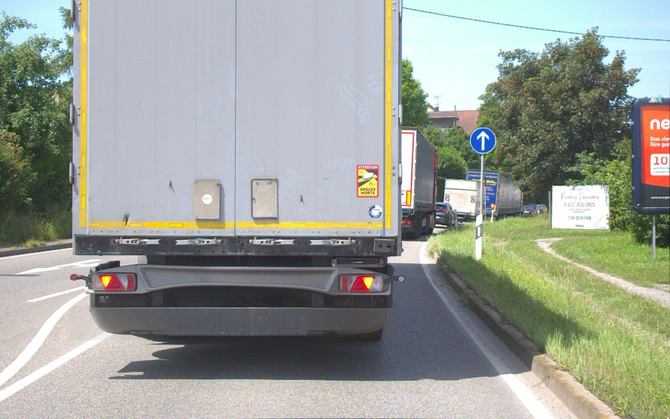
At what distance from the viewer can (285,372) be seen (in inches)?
387

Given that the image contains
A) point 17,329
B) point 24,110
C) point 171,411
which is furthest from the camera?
point 24,110

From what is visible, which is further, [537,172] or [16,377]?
[537,172]

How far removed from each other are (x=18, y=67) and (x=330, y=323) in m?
26.5

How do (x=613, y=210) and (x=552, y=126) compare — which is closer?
(x=613, y=210)

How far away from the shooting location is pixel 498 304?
1442cm

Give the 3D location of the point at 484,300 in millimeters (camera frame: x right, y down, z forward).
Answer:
(1955, 1223, 15445)

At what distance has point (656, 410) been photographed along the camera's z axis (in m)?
7.34

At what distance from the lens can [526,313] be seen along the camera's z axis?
12591 mm

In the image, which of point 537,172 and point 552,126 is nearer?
point 552,126

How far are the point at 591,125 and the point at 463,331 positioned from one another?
40594mm

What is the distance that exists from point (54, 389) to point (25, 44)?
1041 inches

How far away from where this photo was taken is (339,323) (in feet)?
30.4

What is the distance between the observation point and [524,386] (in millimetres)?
9331

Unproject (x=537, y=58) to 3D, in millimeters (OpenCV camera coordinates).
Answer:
(10401, -7400, 60790)

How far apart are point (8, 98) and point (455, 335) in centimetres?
2357

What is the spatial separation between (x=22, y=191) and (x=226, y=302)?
23.1 meters

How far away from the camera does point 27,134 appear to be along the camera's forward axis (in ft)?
108

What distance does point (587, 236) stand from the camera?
4197cm

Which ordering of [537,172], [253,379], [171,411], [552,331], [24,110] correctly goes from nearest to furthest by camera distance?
[171,411], [253,379], [552,331], [24,110], [537,172]

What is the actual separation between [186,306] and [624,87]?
45378 millimetres

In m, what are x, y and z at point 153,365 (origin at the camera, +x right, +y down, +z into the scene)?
(-1.52, 1.34, 10.09)

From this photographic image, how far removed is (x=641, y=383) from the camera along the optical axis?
8.45 metres
